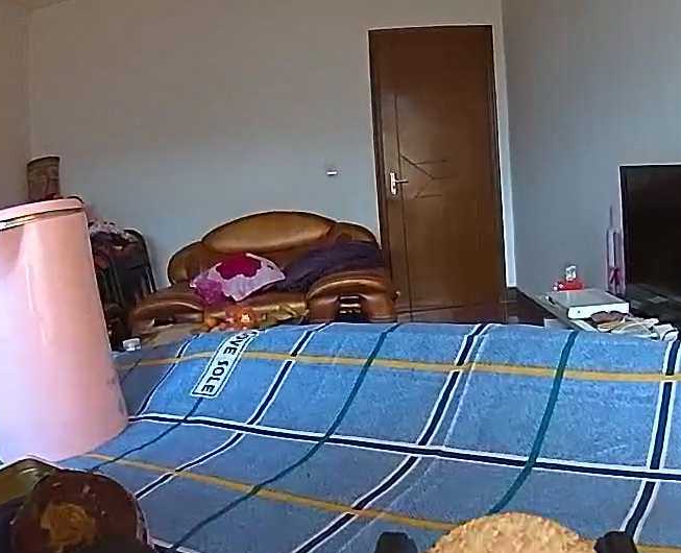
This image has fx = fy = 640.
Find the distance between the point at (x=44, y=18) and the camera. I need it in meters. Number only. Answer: 4.33
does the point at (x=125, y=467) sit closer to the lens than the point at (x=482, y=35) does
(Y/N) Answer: Y
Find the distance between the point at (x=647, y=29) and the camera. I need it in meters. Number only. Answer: 2.12
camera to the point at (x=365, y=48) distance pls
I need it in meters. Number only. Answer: 4.39
